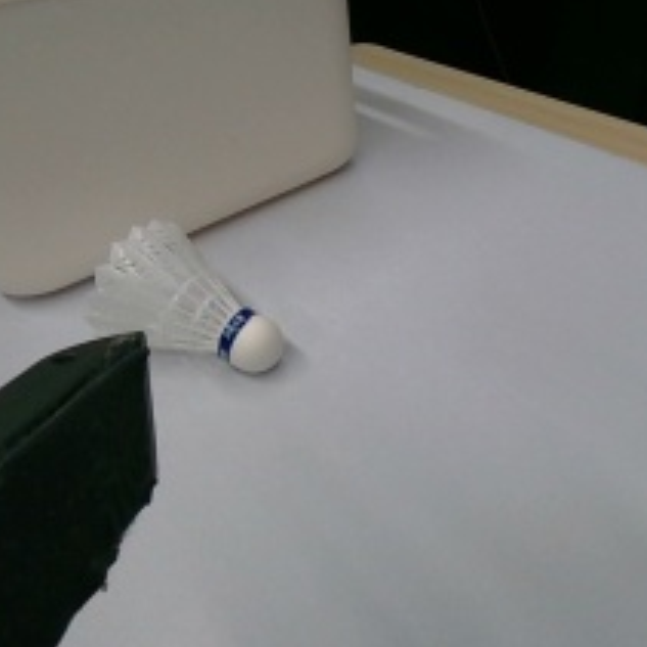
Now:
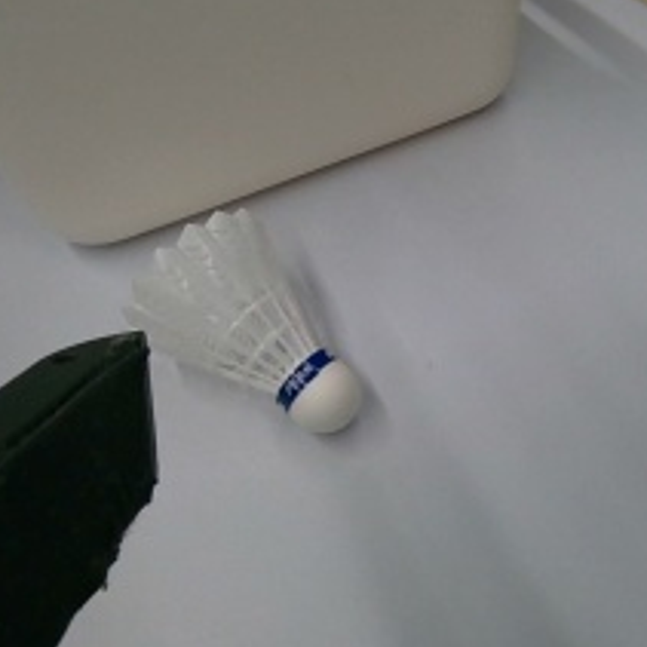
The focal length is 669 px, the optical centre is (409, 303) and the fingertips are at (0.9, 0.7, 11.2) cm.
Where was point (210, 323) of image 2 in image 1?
[157, 296]
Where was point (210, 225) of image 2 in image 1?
[150, 227]
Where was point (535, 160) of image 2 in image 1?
[386, 196]
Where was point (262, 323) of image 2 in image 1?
[200, 291]
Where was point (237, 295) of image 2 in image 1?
[178, 273]
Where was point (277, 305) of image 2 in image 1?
[208, 279]
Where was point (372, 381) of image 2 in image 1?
[288, 336]
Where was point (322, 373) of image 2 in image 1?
[249, 323]
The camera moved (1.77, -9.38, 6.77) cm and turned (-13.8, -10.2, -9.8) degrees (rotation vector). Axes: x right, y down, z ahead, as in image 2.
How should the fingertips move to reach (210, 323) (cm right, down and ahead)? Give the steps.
Match in image 1: (157, 296)
Lens distortion: small
Without the rotation = (157, 296) rotated by (13.8, 10.2, 9.8) degrees = (297, 103)
Parallax in y = 103 - 323 = -220 px
Pixels from centre = 103 - 303 = -200 px
Depth = (focal length × move down - pixels from centre × move ahead) / parallax = (669 × (-9.38) - (-200) × 6.77) / (-220) = (-6275.22 - (-1354)) / (-220) = -4921.22 / (-220) = 22.4 cm
Right of the camera = (x - centre x) × depth / focal length = (210 - 409) × 22.4 / 669 = -6.7 cm
Down from the camera = (y - centre y) × depth / focal length = (323 - 303) × 22.4 / 669 = 0.7 cm
From the fingertips = (right, down, depth) - fingertips = (-6.7, 0.7, 22.4) - (0.9, 0.7, 11.2) = (-7.6, 0.0, 11.2) cm
If I closed now, would that point be between the fingertips? no
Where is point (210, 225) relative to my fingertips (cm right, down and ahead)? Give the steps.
Match in image 1: (150, 227)
Lens distortion: small
Without the rotation = (150, 227) rotated by (13.8, 10.2, 9.8) degrees = (298, 30)
Parallax in y = 30 - 225 = -195 px
Pixels from centre = 30 - 303 = -273 px
Depth = (focal length × move down - pixels from centre × move ahead) / parallax = (669 × (-9.38) - (-273) × 6.77) / (-195) = (-6275.22 - (-1848.21)) / (-195) = -4427.01 / (-195) = 22.7 cm
Right of the camera = (x - centre x) × depth / focal length = (210 - 409) × 22.7 / 669 = -6.8 cm
Down from the camera = (y - centre y) × depth / focal length = (225 - 303) × 22.7 / 669 = -2.6 cm
From the fingertips = (right, down, depth) - fingertips = (-6.8, -2.6, 22.7) - (0.9, 0.7, 11.2) = (-7.7, -3.3, 11.5) cm
If I closed now, would that point be between the fingertips? no
